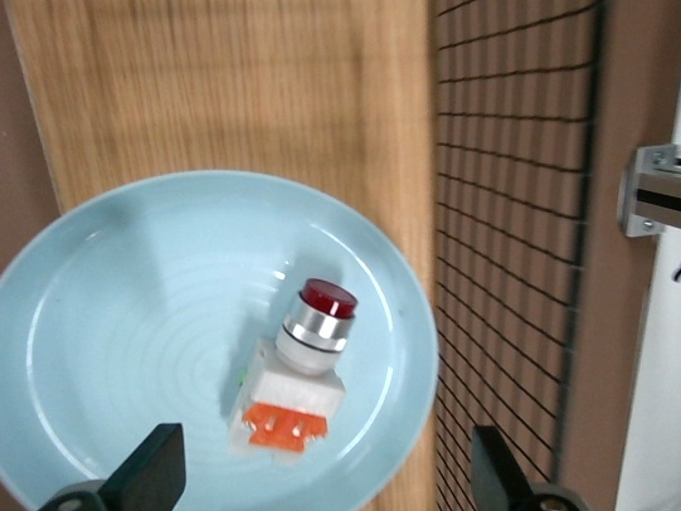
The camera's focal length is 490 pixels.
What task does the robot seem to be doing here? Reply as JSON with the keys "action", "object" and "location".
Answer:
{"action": "placing or picking up", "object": "push button switch", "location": "plate"}
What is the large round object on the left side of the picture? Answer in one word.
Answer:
Plate
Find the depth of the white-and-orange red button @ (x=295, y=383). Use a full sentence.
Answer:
Along the camera's viewing axis, the white-and-orange red button @ (x=295, y=383) is 200 millimeters out.
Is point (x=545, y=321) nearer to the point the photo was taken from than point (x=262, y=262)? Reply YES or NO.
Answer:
YES
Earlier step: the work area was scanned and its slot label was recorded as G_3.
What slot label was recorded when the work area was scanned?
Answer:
The recorded slot label was G_3.
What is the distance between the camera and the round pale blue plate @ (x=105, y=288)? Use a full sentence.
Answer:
Along the camera's viewing axis, the round pale blue plate @ (x=105, y=288) is 196 millimeters out.
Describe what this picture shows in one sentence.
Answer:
A push button with a dark red cap and a white and orange body lies on a light blue plate on a wooden surface, next to a dark wire mesh, with black gripper fingers at the bottom edge.
